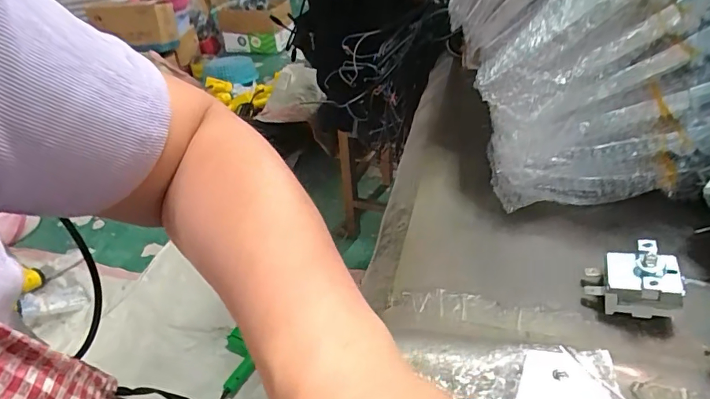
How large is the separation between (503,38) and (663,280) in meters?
0.214

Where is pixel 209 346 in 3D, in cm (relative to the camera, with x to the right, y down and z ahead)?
(-37.3, 37.6, 116.3)

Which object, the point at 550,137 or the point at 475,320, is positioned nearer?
the point at 475,320

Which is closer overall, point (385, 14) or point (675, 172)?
point (675, 172)

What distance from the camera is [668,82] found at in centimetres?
29.4

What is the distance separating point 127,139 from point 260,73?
238.2cm

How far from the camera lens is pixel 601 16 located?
0.262m

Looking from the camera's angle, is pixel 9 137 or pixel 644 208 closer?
pixel 9 137

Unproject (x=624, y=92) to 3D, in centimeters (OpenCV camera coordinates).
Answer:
(17.5, -7.0, 29.7)

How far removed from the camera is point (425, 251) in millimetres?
304

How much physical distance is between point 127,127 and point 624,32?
0.912 feet

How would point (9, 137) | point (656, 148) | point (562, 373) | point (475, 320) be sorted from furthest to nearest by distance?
point (656, 148) > point (475, 320) > point (562, 373) > point (9, 137)

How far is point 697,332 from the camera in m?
0.244

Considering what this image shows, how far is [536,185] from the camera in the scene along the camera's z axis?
13.05 inches

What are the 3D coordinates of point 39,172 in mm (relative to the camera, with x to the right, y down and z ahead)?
(-136, -12, 196)

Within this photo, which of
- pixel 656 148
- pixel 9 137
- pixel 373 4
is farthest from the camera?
pixel 373 4

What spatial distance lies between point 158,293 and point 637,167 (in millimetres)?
1241

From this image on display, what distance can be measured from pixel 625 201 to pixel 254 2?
8.880 ft

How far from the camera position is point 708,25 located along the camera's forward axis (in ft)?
0.864

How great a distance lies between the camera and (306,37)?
1.073m

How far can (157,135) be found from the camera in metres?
0.227

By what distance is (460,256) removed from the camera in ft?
0.976
